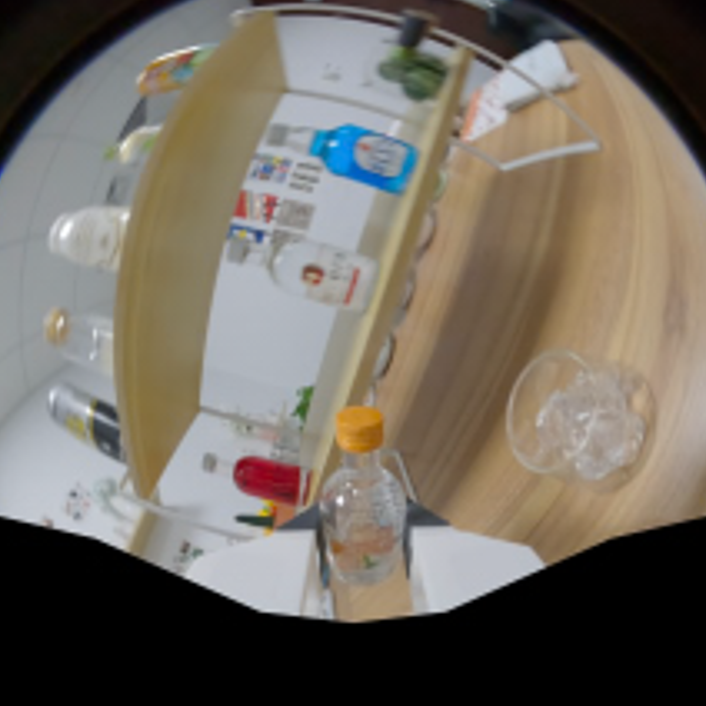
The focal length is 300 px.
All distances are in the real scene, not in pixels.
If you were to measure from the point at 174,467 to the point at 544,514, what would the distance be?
138.3 centimetres

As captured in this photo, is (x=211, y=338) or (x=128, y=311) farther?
(x=211, y=338)

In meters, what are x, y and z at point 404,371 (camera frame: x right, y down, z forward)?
(0.094, 0.033, 0.526)

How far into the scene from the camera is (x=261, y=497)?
0.228 m

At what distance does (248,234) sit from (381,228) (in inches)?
73.97

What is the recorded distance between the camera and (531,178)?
253mm

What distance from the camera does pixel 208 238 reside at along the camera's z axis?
256 mm

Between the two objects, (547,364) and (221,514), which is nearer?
(547,364)

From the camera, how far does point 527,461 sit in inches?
4.80

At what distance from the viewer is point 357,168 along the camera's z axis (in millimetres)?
154

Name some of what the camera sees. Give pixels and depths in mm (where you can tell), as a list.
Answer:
- shelf [371, 304]: 180 mm
- worktop [647, 288]

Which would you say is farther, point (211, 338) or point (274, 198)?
point (211, 338)

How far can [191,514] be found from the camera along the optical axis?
89.2 centimetres

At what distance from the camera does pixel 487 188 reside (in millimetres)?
357

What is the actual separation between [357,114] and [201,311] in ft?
6.856

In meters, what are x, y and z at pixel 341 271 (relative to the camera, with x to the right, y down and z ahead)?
(-0.007, -0.049, 0.171)

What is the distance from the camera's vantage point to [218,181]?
0.221 metres

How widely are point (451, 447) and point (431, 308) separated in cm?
24.8
